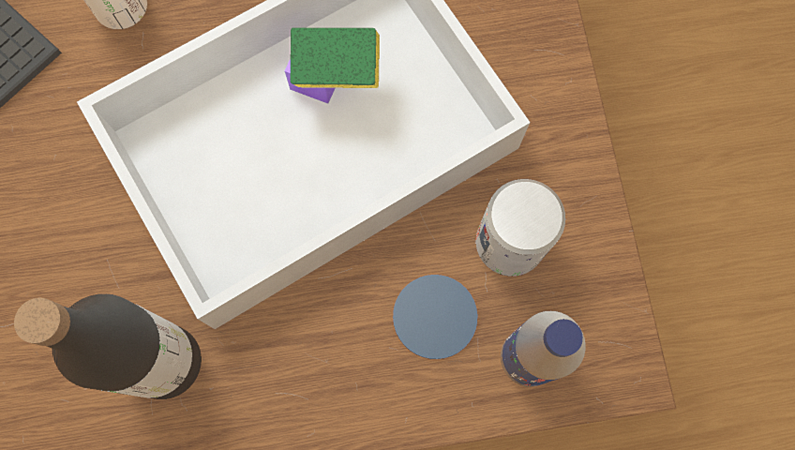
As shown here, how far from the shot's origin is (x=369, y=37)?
31.29 inches

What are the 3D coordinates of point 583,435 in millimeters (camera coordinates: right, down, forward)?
(367, 415, 1561)

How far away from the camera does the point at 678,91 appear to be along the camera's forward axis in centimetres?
175.3

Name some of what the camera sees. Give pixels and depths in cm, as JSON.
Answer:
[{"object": "bottle", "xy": [543, 349], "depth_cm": 66.7}]

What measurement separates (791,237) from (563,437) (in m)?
0.647

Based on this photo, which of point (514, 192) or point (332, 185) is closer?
point (514, 192)

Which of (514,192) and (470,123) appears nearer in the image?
(514,192)

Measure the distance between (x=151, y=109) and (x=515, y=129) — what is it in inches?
15.71

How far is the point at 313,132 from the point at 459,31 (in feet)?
0.633

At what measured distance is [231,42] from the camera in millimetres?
846

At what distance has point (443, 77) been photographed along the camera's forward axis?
892mm

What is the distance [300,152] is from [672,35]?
122.5cm

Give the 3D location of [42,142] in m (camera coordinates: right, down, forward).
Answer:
(-0.391, -0.090, 0.872)

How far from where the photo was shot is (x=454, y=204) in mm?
856

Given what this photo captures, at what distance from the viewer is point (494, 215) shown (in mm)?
739

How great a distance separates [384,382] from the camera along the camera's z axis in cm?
80.7

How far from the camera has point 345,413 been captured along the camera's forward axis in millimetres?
799
